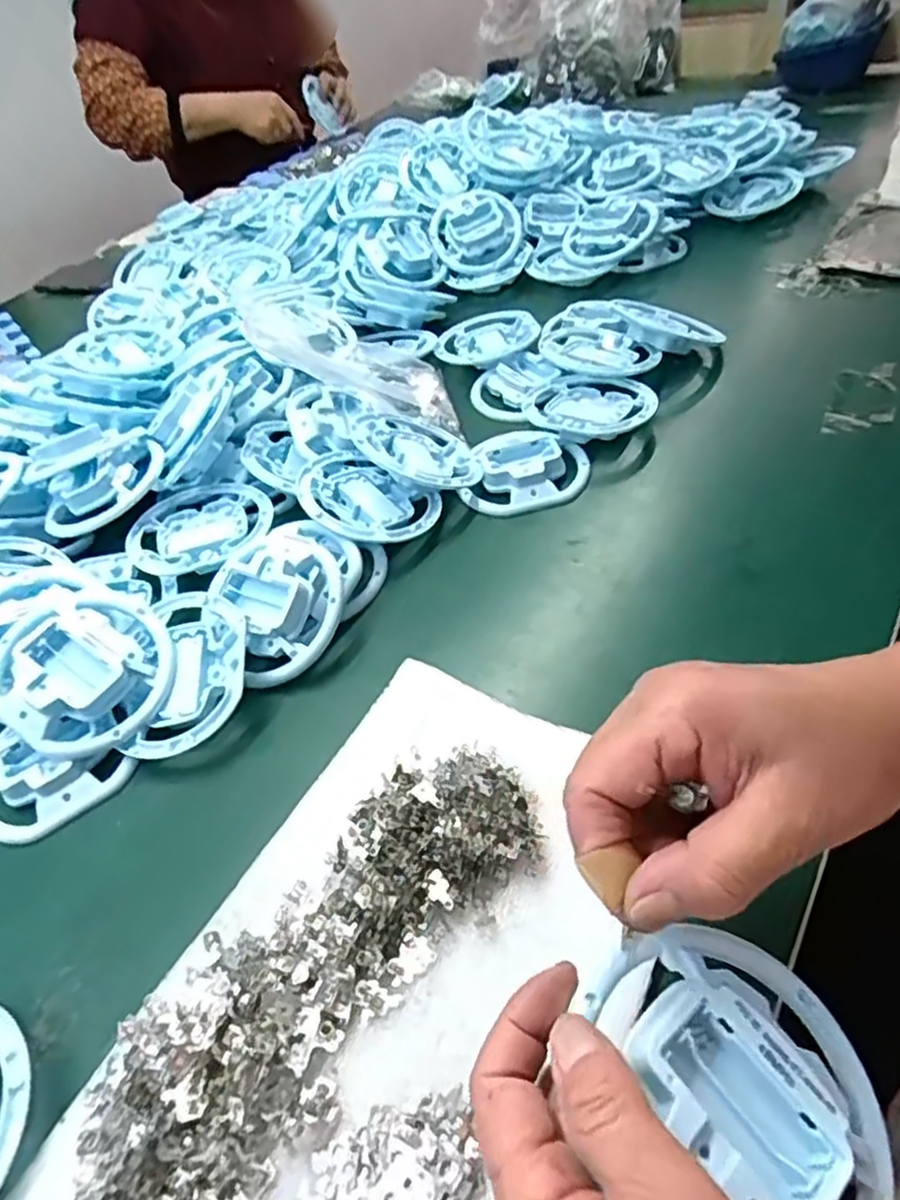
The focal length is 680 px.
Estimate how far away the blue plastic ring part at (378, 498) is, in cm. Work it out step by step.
Endpoints: (301, 472), (428, 530)
Real size ≈ 10.5 cm
Size in pixels = √((428 - 301)² + (530 - 472)²) = 140 px
Depth = focal length × real size / size in pixels = 680 × 10.5 / 140 = 51.0 cm
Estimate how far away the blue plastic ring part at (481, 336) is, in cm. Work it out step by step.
Endpoints: (439, 360), (534, 317)
Real size ≈ 10.3 cm
Size in pixels = √((534 - 439)² + (360 - 317)²) = 104 px
Depth = focal length × real size / size in pixels = 680 × 10.3 / 104 = 67.3 cm
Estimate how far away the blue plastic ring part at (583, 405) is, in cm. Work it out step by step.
Endpoints: (524, 406), (655, 413)
Real size ≈ 10.8 cm
Size in pixels = √((655 - 524)² + (413 - 406)²) = 131 px
Depth = focal length × real size / size in pixels = 680 × 10.8 / 131 = 56.1 cm
